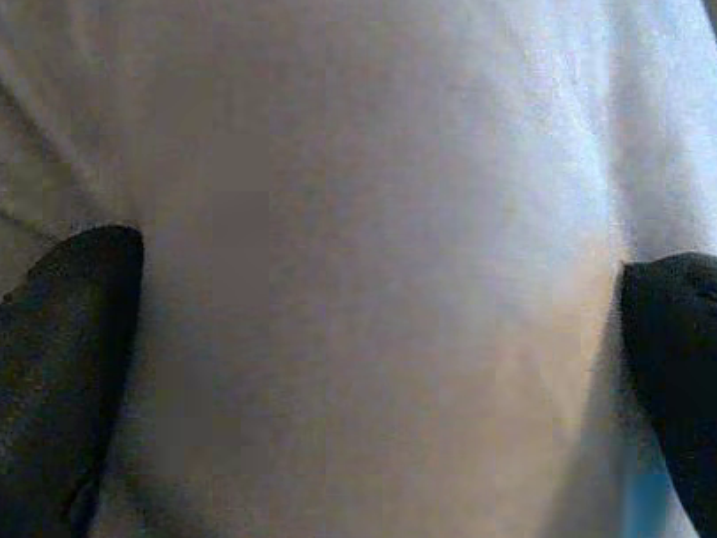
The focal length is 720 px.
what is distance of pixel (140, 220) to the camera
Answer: 8.6 centimeters
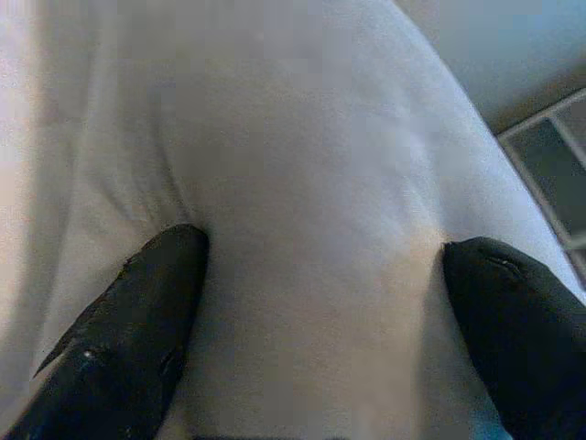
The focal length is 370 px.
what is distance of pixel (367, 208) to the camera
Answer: 9.9 centimeters
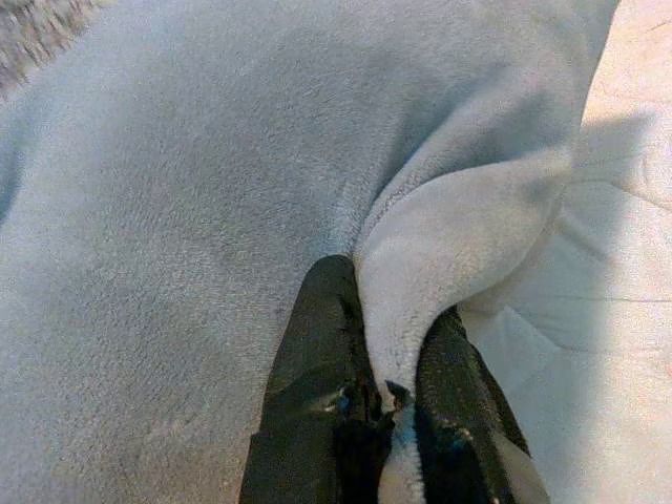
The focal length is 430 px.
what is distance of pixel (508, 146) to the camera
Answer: 10.6 centimeters
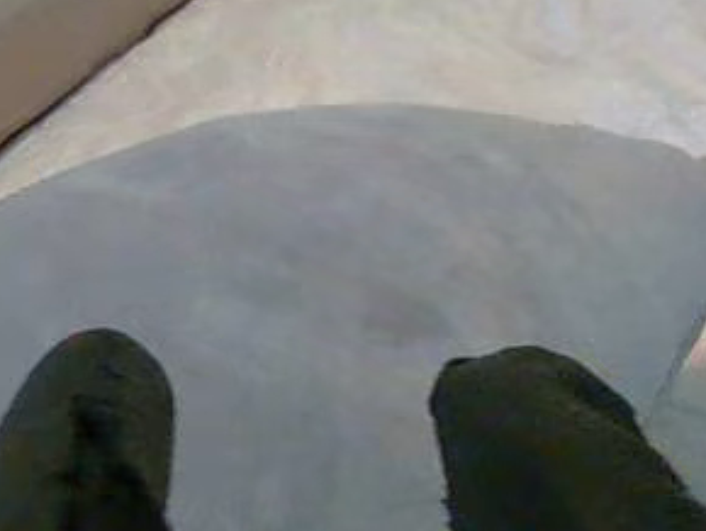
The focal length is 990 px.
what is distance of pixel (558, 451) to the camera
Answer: 7.9 centimeters
